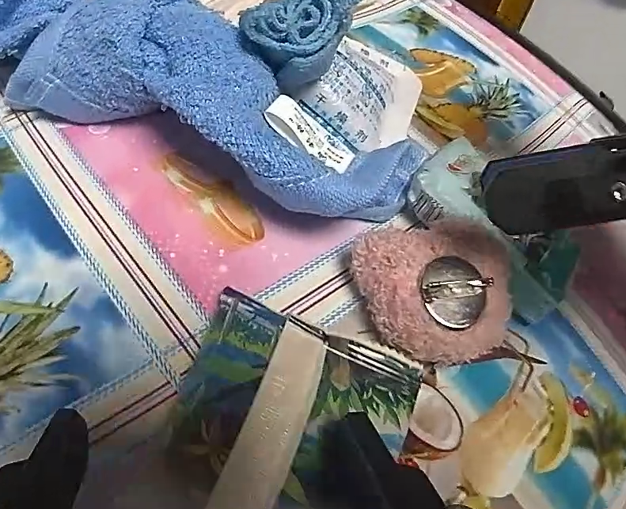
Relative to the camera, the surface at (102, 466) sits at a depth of 4.4in.
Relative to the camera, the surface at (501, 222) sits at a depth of 5.4in.
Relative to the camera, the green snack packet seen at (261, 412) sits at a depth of 4.7in.
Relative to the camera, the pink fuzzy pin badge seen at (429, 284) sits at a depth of 5.9in.
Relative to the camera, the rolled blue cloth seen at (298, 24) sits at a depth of 6.5in.
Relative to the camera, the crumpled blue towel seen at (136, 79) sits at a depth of 6.6in.
